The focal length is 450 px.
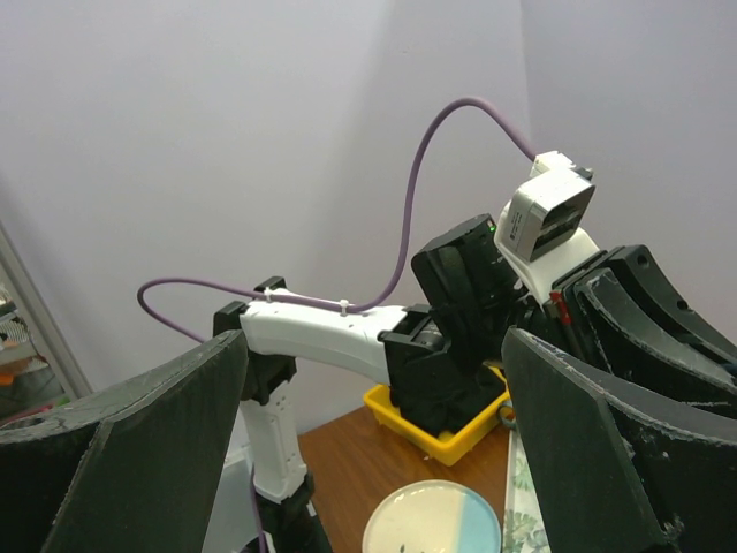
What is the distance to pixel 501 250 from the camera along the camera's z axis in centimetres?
27.4

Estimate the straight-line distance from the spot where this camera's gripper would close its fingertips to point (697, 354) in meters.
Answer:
0.182

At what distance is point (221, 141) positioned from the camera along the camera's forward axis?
31.25 inches

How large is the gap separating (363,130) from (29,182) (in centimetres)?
56.9

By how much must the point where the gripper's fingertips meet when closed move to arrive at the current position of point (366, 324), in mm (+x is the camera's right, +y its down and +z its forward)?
(-9, 20, 269)

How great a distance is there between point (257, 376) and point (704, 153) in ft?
2.494

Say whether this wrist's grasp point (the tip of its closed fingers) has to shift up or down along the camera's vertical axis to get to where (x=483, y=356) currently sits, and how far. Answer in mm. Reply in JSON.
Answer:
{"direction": "down", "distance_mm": 39}

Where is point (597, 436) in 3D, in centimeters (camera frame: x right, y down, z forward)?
(4.2, 2.9, 8.6)

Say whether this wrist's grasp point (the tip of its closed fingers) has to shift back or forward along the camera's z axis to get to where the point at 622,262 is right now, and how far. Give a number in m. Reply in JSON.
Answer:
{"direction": "forward", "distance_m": 0.102}

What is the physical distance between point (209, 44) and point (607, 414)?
0.850 m

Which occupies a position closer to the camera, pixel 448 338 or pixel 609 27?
pixel 448 338

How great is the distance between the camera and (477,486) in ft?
2.478

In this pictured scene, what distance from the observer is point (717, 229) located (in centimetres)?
74.1

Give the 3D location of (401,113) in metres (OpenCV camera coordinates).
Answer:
(0.047, -0.342, 0.910)

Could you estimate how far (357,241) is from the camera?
3.107 ft

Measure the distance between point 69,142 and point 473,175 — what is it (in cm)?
76.8

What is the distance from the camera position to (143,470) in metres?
0.084

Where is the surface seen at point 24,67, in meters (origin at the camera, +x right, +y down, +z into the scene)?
(-0.520, -0.318, 0.661)

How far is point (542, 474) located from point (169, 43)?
83.8cm

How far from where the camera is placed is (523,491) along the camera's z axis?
2.373ft

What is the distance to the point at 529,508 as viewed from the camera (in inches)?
27.08

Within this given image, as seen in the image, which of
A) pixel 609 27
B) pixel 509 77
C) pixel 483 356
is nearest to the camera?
pixel 483 356

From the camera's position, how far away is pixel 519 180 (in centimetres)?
106.6

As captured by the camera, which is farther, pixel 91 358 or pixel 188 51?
pixel 91 358

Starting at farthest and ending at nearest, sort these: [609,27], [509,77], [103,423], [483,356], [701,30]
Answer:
[509,77], [609,27], [701,30], [483,356], [103,423]

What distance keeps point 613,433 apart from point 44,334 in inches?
35.42

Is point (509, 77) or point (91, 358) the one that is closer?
point (91, 358)
